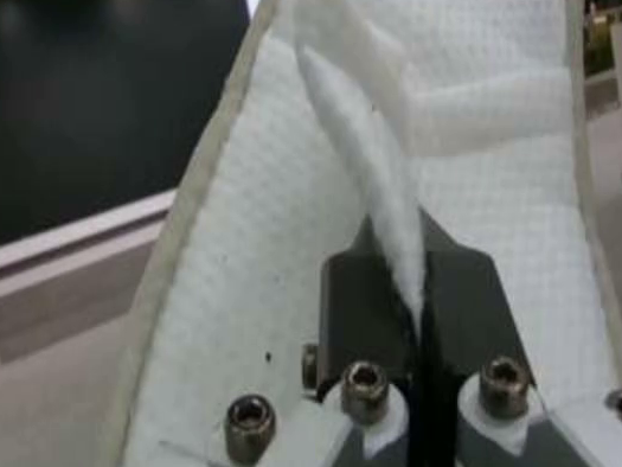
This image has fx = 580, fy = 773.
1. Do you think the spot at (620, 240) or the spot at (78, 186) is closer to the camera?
the spot at (620, 240)
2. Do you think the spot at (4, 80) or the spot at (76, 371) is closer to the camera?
the spot at (76, 371)
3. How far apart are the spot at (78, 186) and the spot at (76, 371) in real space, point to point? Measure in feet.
about 12.2 ft
